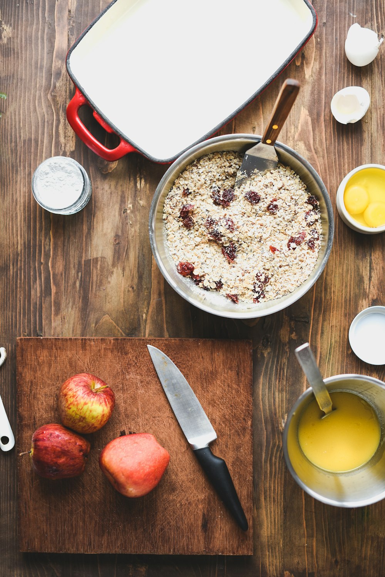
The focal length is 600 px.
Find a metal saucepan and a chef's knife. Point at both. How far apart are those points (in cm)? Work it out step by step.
Metal saucepan: at (213, 297), depth ≈ 81.1 cm
Chef's knife: at (197, 431), depth ≈ 82.3 cm
Offset in the image plane ≈ 18.5 cm
Depth offset = 82.3 − 81.1 = 1.2 cm
Straight-line distance = √(offset in the image plane² + depth offset²) = √(18.5² + 1.2²) = 18.5 cm
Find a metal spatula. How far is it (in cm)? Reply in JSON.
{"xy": [270, 136], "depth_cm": 75.9}
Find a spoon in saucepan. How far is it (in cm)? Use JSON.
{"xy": [314, 377], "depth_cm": 68.8}
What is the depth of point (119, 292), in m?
0.857
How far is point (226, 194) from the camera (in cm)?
81.4
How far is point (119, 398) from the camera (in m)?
0.832
